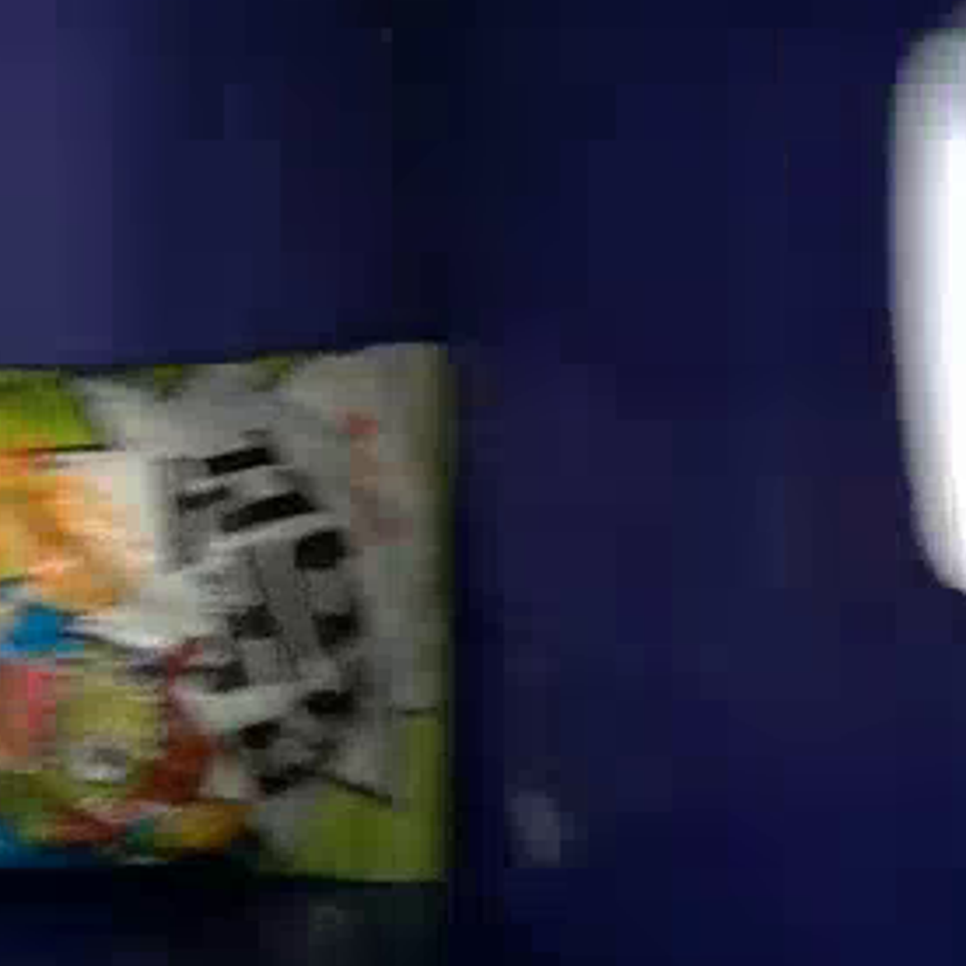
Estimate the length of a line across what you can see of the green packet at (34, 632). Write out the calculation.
Real span ≈ 13.7 cm
Edge pixels: (24, 867), (46, 371)
Span in the image = sqrt((46 - 24)^2 + (867 - 371)^2) = 496 px
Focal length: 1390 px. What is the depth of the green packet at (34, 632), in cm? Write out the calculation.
Distance from the camera = focal length * real span / span in the image = 1390 * 13.7 / 496 = 38.4 cm
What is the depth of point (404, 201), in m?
0.439
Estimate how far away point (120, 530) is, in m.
0.382
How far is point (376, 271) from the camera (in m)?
0.439
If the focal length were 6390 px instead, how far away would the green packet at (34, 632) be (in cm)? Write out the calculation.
Distance from the camera = focal length * real span / span in the image = 6390 * 13.7 / 496 = 176.5 cm
